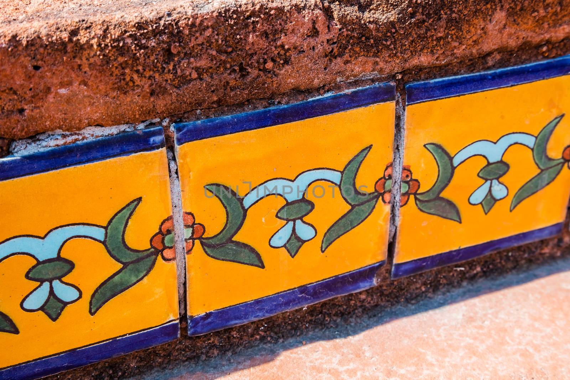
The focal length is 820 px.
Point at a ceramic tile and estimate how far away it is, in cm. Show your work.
Location: (284, 205)
Edge pixels: (188, 324), (385, 83)
Size in pixels = sqrt((385 - 188)^2 + (324 - 83)^2) = 311 px
Real size ≈ 15.0 cm
Distance = focal length * real size / size in pixels = 820 * 15.0 / 311 = 39.5 cm
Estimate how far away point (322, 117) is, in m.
0.387
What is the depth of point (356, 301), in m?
0.446
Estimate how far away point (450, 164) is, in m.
0.422
